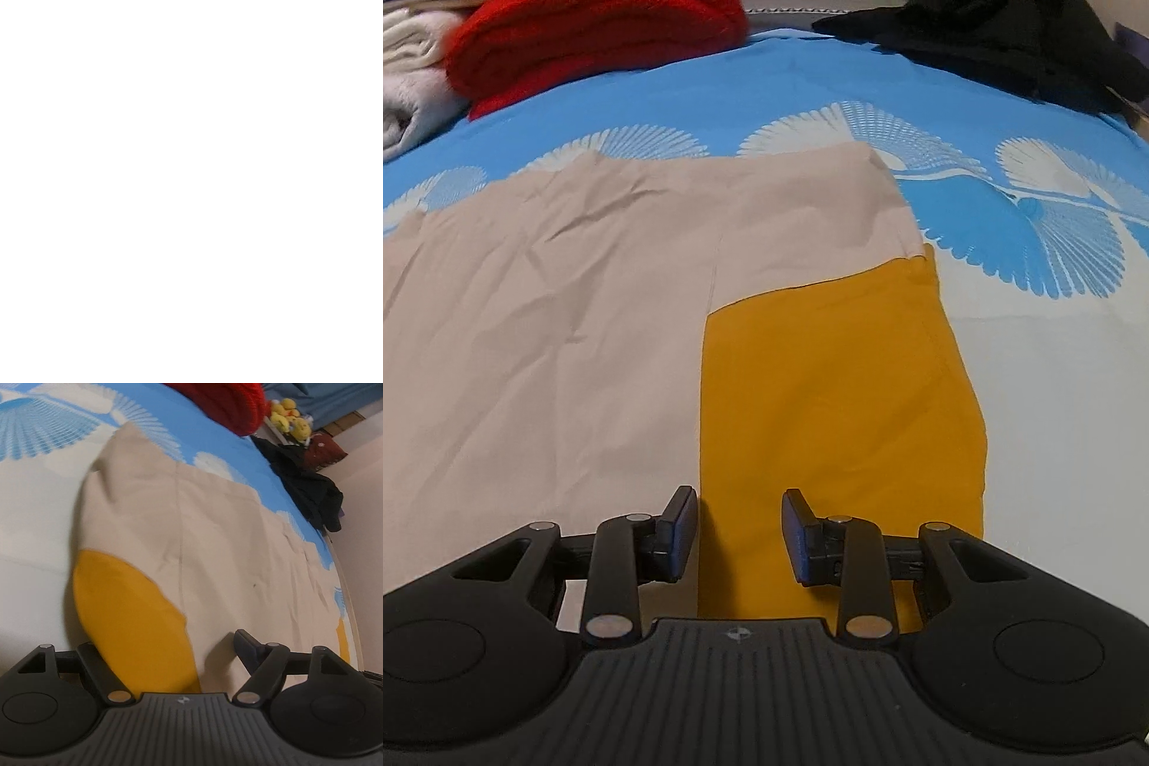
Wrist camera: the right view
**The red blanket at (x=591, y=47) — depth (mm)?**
Approximately 584 millimetres

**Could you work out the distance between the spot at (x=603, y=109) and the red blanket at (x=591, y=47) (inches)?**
Approximately 9 inches

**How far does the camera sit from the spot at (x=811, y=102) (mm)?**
Approximately 497 millimetres

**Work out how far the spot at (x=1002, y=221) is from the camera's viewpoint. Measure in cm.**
Approximately 35 centimetres

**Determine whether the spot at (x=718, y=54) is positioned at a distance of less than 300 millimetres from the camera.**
No

